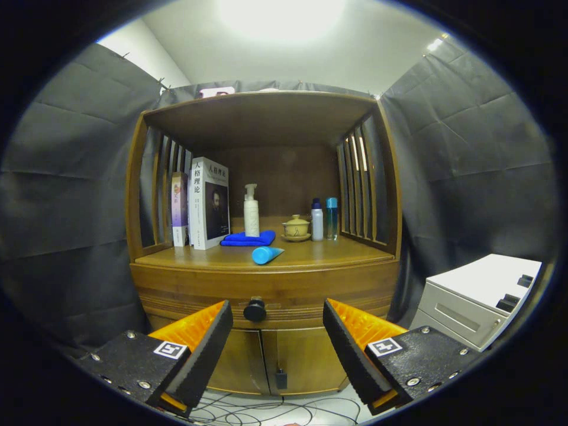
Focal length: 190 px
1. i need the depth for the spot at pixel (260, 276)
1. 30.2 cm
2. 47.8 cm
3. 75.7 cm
1.
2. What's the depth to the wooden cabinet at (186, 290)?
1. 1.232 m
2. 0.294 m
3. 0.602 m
2.
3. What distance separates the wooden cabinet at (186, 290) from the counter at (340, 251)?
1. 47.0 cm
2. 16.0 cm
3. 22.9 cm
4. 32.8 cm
4.
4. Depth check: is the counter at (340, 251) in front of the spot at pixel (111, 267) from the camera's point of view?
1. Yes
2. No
1.
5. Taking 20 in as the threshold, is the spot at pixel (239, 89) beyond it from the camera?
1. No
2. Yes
2.
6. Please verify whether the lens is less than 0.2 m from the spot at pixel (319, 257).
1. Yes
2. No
2.
